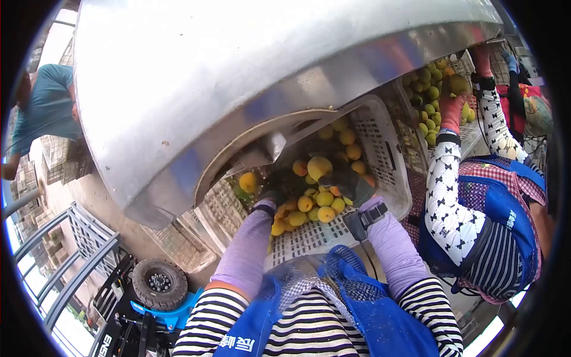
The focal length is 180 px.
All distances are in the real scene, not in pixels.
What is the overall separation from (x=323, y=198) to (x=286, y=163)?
18.8 centimetres

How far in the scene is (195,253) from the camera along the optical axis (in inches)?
48.89

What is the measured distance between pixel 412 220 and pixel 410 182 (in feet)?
0.54

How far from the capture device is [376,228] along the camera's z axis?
13.57 inches

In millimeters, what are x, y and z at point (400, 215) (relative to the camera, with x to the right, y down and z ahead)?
(341, 110, 431)

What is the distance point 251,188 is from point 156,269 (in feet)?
6.46

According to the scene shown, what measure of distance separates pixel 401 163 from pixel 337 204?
26.8 centimetres

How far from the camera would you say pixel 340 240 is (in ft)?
1.58

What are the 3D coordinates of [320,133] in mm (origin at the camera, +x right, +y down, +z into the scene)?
(136, -151, 606)

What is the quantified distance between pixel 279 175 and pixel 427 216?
504 mm

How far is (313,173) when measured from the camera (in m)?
0.39

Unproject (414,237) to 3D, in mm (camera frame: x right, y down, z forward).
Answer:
(433, 195, 450)

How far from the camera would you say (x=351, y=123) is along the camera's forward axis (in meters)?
0.57

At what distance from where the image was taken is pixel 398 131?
48.8 cm

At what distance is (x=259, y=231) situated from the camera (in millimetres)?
389

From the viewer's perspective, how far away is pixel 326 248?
47.8cm

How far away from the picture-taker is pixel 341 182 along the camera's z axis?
1.167 ft

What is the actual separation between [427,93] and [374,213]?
0.67m
